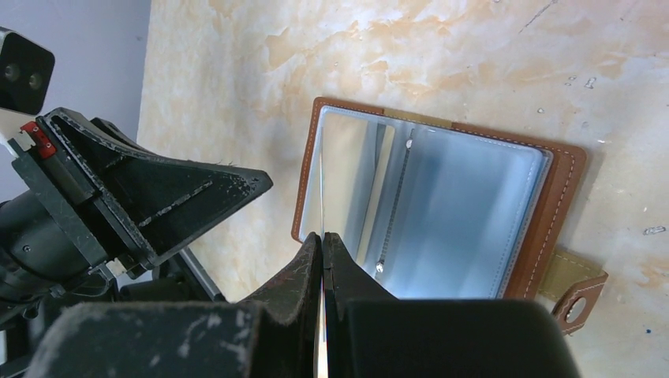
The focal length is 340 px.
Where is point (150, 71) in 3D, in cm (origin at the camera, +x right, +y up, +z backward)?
(-25.9, 16.9, -47.4)

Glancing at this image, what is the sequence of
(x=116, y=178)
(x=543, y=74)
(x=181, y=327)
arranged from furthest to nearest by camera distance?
(x=116, y=178) > (x=543, y=74) > (x=181, y=327)

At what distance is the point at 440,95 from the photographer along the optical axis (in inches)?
6.88

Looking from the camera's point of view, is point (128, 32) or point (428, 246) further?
point (128, 32)

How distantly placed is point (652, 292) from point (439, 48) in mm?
136

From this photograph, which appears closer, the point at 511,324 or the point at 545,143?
the point at 511,324

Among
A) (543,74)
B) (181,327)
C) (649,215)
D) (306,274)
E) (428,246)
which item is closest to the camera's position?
(181,327)

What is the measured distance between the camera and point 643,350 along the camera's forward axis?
0.123 m

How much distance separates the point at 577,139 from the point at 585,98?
0.053 ft

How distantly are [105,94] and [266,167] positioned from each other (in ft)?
1.270

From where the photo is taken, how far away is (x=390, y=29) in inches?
7.66

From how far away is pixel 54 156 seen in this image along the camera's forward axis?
181mm

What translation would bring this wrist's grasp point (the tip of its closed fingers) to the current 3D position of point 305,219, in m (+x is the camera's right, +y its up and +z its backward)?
(-0.017, 0.000, -0.097)

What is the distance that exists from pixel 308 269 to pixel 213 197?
130 mm

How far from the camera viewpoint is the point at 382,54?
0.653 ft

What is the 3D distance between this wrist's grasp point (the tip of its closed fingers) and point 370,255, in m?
0.062

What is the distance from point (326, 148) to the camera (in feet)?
0.765

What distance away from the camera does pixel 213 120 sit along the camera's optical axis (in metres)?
0.348

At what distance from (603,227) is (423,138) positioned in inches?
3.35

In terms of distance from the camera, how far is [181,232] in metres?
0.205

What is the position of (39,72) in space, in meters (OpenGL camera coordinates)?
(-0.181, 0.073, -0.207)

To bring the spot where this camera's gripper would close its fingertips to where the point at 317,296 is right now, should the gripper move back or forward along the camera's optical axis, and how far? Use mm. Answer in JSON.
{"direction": "back", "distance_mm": 63}

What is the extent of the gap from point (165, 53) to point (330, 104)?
320mm

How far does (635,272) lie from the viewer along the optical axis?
12.4 centimetres

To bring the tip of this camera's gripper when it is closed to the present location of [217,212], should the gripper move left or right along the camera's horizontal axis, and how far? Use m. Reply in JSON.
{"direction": "left", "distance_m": 0.068}

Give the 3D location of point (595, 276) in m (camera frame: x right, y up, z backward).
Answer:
(0.101, -0.033, -0.131)

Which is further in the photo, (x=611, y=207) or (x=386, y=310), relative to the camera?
(x=611, y=207)
